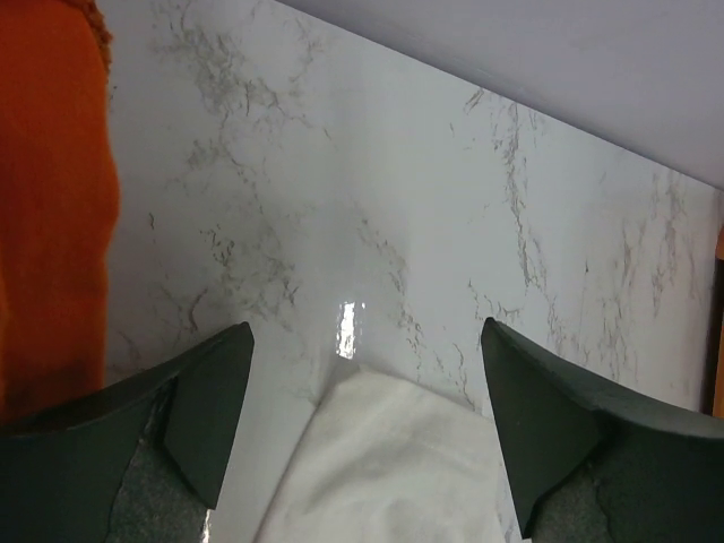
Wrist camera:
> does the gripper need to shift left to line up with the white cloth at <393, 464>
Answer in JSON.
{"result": false}
